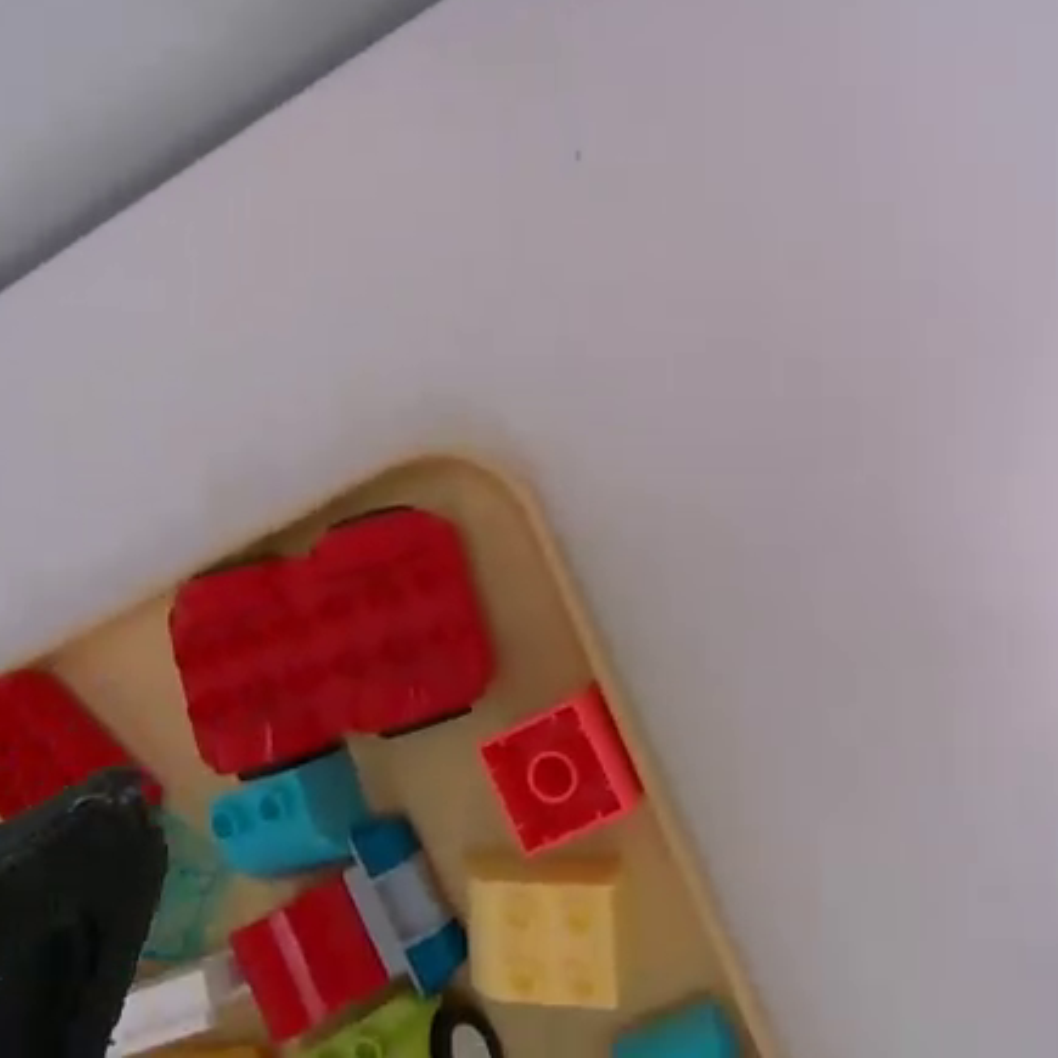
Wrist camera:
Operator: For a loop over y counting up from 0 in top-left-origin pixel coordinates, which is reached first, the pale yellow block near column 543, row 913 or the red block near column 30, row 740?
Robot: the red block
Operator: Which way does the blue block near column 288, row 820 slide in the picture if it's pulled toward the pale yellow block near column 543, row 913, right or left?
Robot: right
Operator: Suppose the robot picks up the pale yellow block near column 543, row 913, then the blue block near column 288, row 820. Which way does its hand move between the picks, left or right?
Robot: left
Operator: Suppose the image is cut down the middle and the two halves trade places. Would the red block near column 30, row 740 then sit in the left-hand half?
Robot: no
